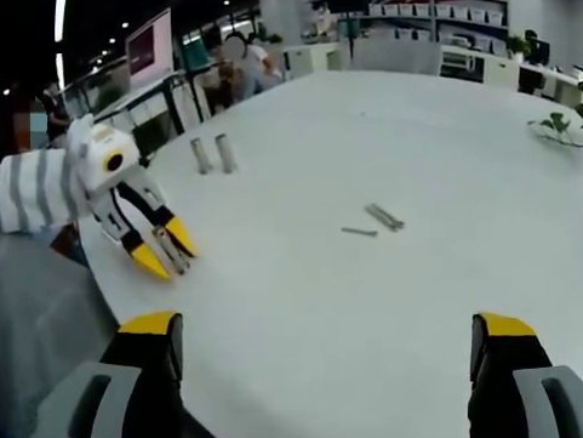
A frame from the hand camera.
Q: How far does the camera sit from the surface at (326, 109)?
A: 2.0ft
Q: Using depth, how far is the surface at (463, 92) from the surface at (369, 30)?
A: 16.2ft
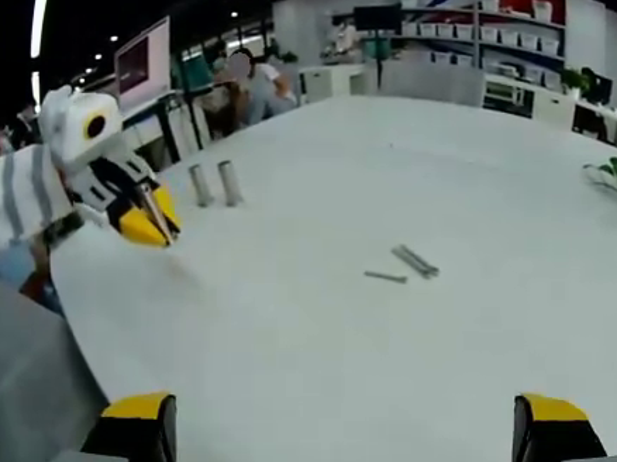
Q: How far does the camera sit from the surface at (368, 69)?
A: 12.1ft
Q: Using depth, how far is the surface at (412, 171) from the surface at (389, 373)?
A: 1.1ft
